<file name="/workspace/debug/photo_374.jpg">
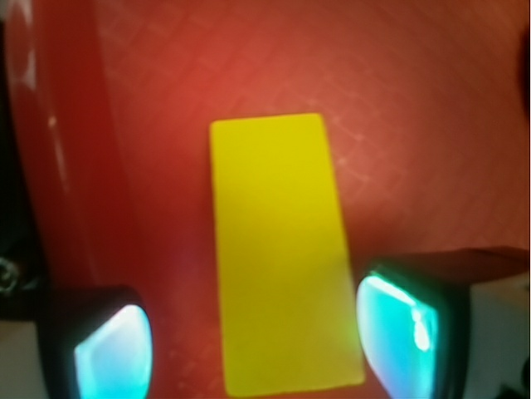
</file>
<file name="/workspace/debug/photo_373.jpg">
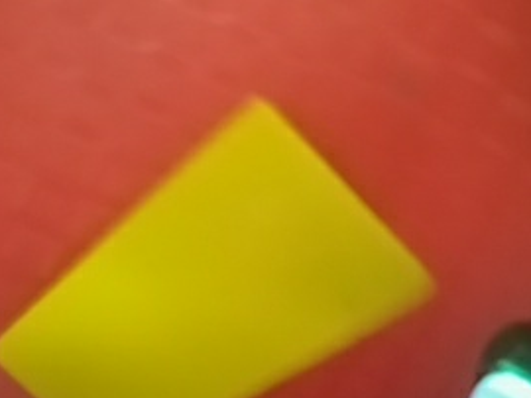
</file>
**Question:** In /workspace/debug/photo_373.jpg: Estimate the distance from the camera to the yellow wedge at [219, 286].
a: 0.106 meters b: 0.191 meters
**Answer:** a

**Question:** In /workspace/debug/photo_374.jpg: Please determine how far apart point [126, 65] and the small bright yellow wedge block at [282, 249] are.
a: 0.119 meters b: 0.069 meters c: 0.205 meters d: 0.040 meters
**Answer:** b

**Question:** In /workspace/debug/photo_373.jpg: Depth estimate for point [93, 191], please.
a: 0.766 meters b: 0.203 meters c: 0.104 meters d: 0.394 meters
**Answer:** c

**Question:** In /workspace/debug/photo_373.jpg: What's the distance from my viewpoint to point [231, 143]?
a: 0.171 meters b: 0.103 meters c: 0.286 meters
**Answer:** b

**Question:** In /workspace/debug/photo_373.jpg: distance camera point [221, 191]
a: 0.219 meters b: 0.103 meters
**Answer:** b

